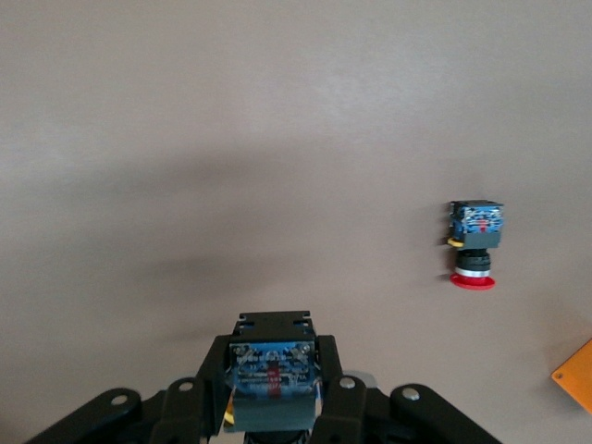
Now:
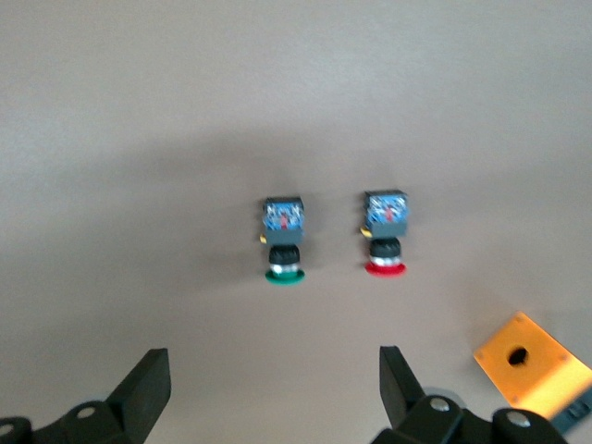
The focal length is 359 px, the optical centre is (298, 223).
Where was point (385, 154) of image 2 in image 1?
[476, 163]
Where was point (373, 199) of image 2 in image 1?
[468, 209]
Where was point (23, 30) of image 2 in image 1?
[121, 29]
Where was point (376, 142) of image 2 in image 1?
[467, 151]
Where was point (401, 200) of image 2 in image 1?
[497, 211]
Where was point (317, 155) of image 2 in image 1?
[407, 163]
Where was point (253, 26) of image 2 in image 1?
[353, 30]
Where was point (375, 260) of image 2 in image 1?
[462, 272]
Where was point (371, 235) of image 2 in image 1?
[463, 246]
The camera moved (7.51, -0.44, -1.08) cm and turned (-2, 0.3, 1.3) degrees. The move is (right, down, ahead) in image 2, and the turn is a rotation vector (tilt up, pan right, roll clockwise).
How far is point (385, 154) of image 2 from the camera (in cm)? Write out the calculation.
In image 1: (476, 163)
Lens distortion: small
Corrected for the turn = (476, 163) rotated by (2, -0.3, -1.3) degrees = (473, 146)
Shift in x = 473 - 385 = 88 px
Pixels from centre = 473 - 298 = 175 px
Depth = (focal length × move right - pixels from centre × move ahead) / shift = (359 × 7.51 - 175 × (-1.08)) / 88 = (2696.09 - (-189)) / 88 = 2885.09 / 88 = 32.8 cm
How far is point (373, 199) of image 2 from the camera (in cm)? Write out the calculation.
In image 1: (468, 209)
Lens distortion: small
Corrected for the turn = (468, 209) rotated by (2, -0.3, -1.3) degrees = (466, 193)
Shift in x = 466 - 373 = 93 px
Pixels from centre = 466 - 298 = 168 px
Depth = (focal length × move right - pixels from centre × move ahead) / shift = (359 × 7.51 - 168 × (-1.08)) / 93 = (2696.09 - (-181.44)) / 93 = 2877.53 / 93 = 30.9 cm
